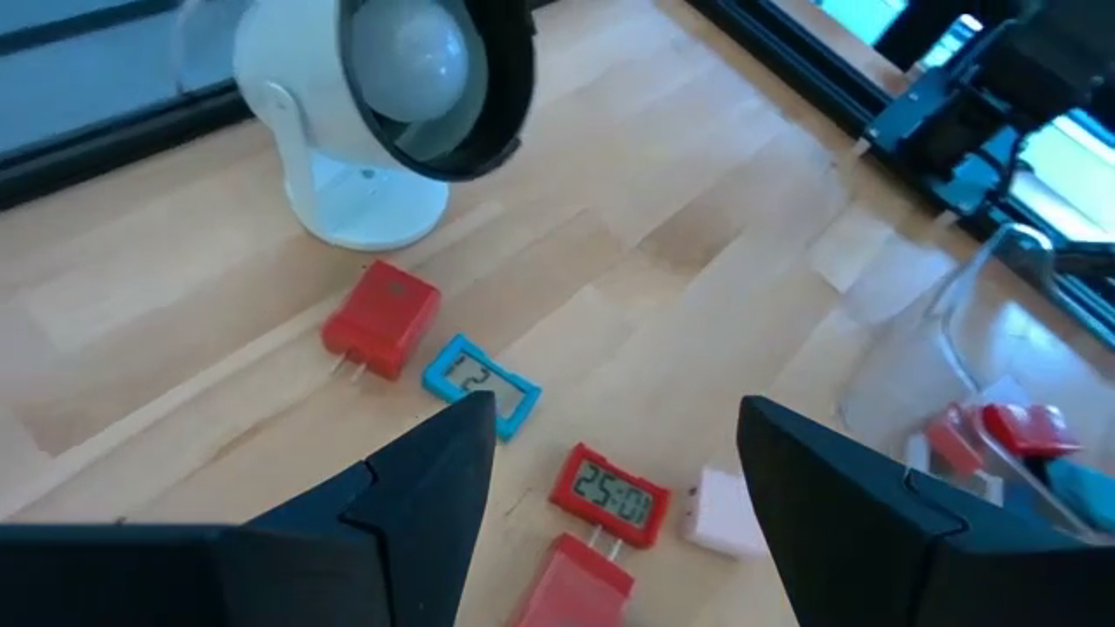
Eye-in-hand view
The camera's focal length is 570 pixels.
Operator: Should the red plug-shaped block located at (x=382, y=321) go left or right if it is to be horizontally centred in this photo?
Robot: Right
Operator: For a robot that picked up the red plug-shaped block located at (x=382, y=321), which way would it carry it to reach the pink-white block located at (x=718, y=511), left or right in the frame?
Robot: Right
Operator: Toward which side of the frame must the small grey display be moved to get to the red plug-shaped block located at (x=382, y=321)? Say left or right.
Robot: Left
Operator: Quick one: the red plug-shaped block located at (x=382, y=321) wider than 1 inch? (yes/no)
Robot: Yes
